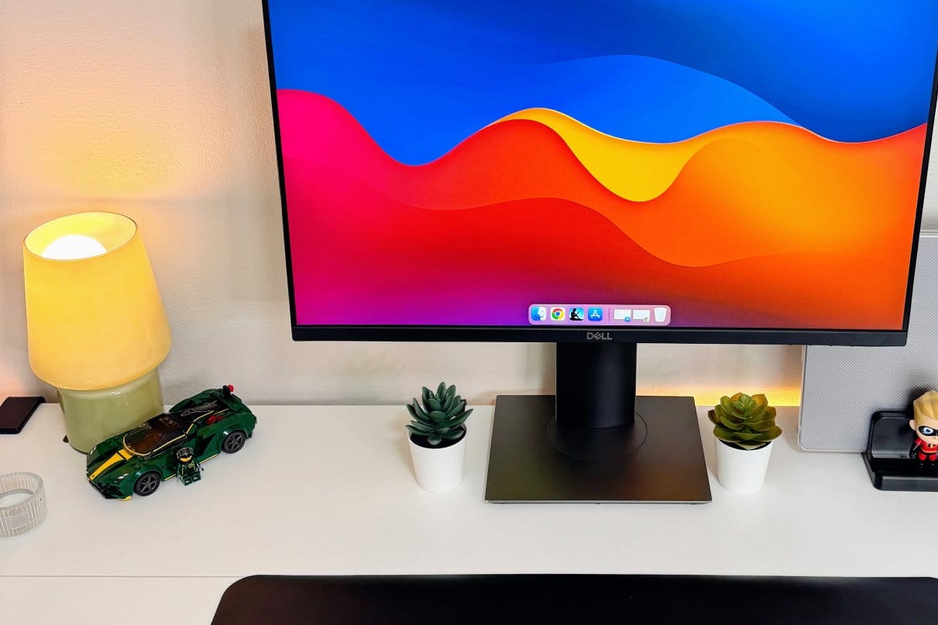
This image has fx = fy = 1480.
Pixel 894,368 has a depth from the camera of 1.32 meters.
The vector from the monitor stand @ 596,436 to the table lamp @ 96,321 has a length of 0.45 meters.
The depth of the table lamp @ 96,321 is 1.27 meters.
